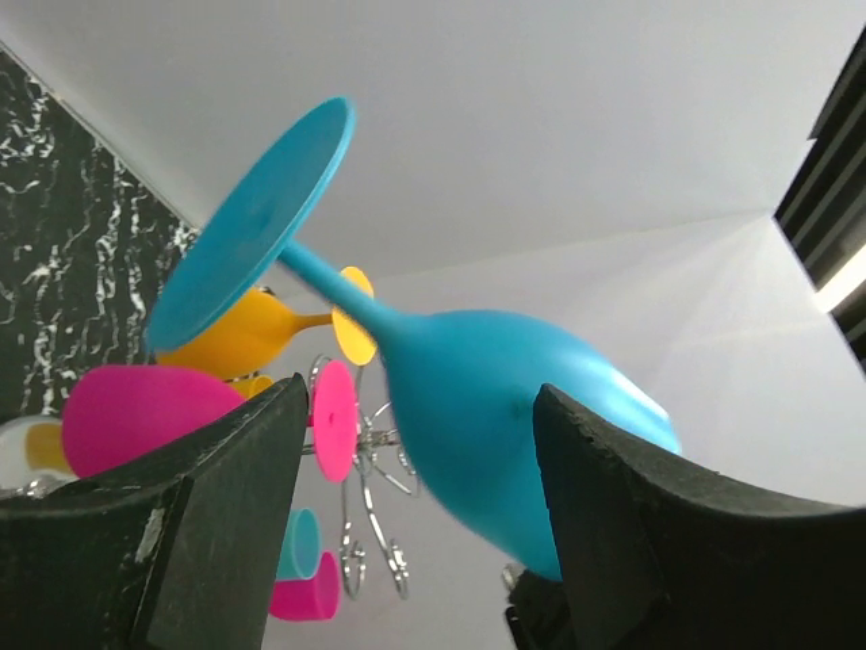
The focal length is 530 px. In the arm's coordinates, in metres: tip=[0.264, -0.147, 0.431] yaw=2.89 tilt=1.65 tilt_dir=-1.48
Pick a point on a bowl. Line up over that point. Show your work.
Bowl: pixel (514, 432)
Going straight down, the gripper lands at: (416, 396)
Offset right in the image: about 0.017 m
Offset up in the image: about -0.002 m
Image right, in the arm's axes = (cos(yaw), sin(yaw)) = (cos(2.89), sin(2.89)) = (-0.969, 0.249)
Image up, in the arm's axes = (-sin(yaw), cos(yaw)) = (-0.249, -0.969)
Move = offset right * image right + offset up * image up = 0.017 * (-0.969, 0.249) + (-0.002) * (-0.249, -0.969) = (-0.016, 0.006) m
New position = tip + move = (0.264, -0.147) + (-0.016, 0.006) = (0.248, -0.141) m
Length of the move = sqrt((-0.016)^2 + 0.006^2) = 0.017 m
Lined up before moving (within 0.02 m)? 0.017 < 0.02, so yes
